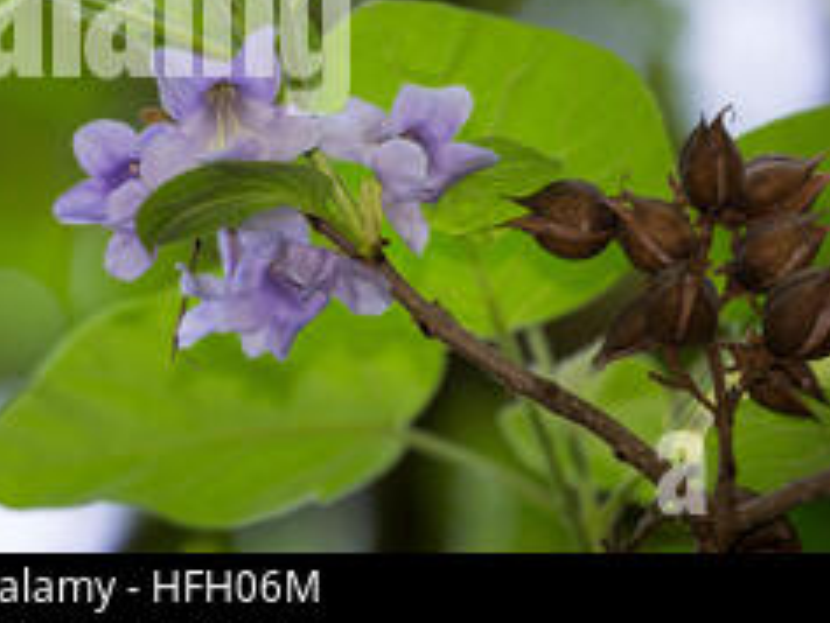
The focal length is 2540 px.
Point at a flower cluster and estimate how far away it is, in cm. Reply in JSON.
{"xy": [267, 239], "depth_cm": 60.0}
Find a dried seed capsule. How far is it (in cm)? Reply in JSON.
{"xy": [569, 218], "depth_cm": 60.6}
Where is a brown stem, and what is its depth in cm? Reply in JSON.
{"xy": [523, 376], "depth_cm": 55.3}
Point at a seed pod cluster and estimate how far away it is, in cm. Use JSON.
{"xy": [691, 271], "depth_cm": 58.5}
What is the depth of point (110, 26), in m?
0.64
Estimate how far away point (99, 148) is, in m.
0.61
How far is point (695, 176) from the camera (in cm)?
60.1
